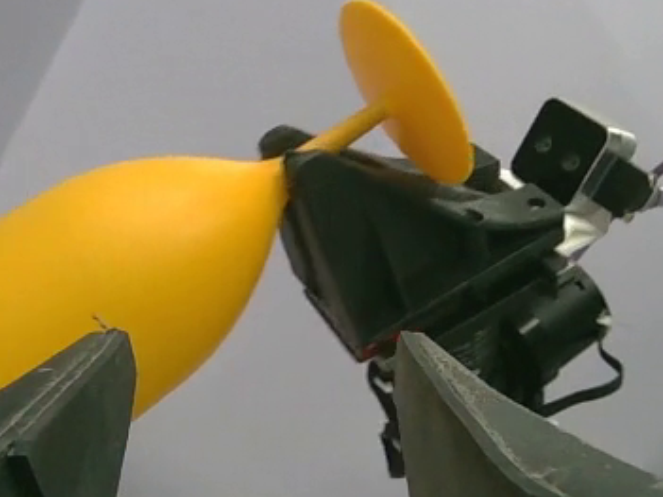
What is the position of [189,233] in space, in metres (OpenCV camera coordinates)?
(-0.044, -0.005, 0.226)

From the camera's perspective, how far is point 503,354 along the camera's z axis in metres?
0.34

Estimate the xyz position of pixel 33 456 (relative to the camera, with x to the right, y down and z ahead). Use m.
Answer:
(-0.037, 0.026, 0.089)

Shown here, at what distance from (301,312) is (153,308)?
73.0 cm

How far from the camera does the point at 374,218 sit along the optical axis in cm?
26.3

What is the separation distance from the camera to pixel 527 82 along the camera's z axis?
909mm

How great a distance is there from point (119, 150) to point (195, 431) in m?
0.40

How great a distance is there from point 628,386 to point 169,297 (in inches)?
32.29

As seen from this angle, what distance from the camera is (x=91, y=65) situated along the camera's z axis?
3.269ft

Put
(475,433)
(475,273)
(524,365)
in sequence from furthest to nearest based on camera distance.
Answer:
(524,365) → (475,273) → (475,433)

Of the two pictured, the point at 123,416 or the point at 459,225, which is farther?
the point at 459,225

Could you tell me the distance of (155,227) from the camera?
223 mm

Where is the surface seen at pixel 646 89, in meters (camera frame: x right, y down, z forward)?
(0.368, -0.186, 0.887)

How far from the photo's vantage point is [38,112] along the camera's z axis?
1019 millimetres

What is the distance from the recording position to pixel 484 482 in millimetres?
82

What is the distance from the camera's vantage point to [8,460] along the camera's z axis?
8.3 cm

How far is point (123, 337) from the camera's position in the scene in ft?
0.45

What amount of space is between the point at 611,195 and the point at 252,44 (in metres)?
0.71

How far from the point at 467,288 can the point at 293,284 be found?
667 mm

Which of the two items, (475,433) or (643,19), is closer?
(475,433)

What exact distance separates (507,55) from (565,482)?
2.926 feet

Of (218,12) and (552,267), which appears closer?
(552,267)

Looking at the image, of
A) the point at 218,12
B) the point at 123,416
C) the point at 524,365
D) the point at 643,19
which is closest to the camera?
the point at 123,416
